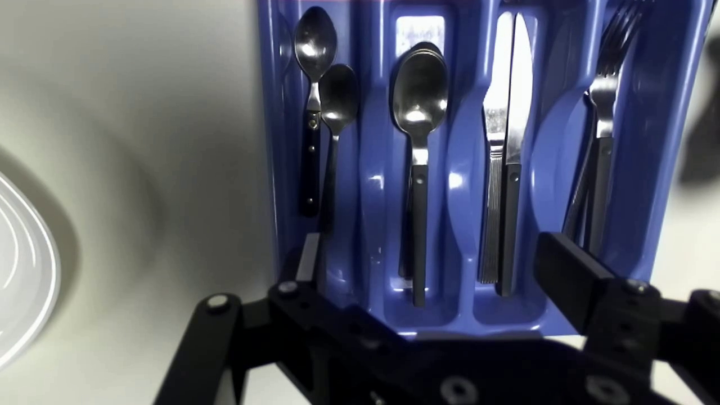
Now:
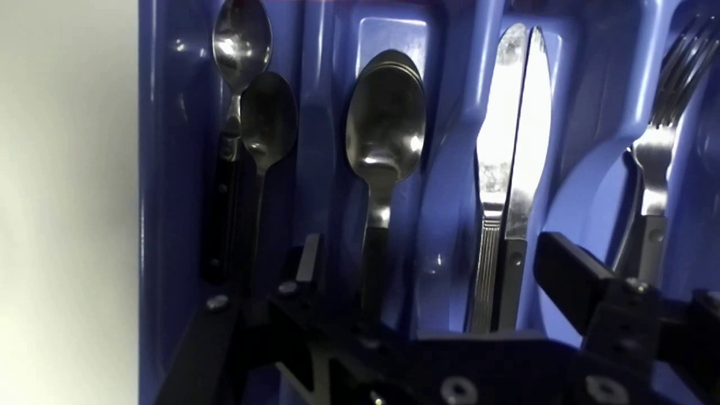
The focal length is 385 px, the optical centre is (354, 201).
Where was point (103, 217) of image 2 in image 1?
[223, 179]
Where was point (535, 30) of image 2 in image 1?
[518, 15]
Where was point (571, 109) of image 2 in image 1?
[546, 69]
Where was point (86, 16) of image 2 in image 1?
[201, 35]
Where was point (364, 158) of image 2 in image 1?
[407, 118]
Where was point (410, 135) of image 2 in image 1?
[438, 98]
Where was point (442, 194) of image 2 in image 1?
[461, 137]
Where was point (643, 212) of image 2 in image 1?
[598, 136]
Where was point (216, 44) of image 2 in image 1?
[297, 47]
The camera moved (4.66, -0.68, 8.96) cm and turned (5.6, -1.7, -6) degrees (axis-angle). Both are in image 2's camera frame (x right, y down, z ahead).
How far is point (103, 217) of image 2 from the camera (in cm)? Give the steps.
Same point in image 1: (223, 179)
Lens distortion: small
Without the rotation = (223, 179) rotated by (-5.6, 1.7, 6) degrees = (237, 204)
Parallax in x = 237 - 103 = 134 px
Pixels from centre = 237 - 354 = -117 px
Depth = (focal length · move right - pixels from centre · move ahead) / parallax = (385 · 4.66 - (-117) · 8.96) / 134 = (1794.1 - (-1048.32)) / 134 = 2842.42 / 134 = 21.2 cm
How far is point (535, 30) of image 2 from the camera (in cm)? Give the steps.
Same point in image 1: (518, 15)
Lens distortion: small
Without the rotation = (518, 15) rotated by (-5.6, 1.7, 6) degrees = (541, 75)
Parallax in y = 75 - 30 = 45 px
Pixels from centre = 75 - 201 = -126 px
Depth = (focal length · move down - pixels from centre · move ahead) / parallax = (385 · (-0.68) - (-126) · 8.96) / 45 = (-261.8 - (-1128.96)) / 45 = 867.16 / 45 = 19.3 cm
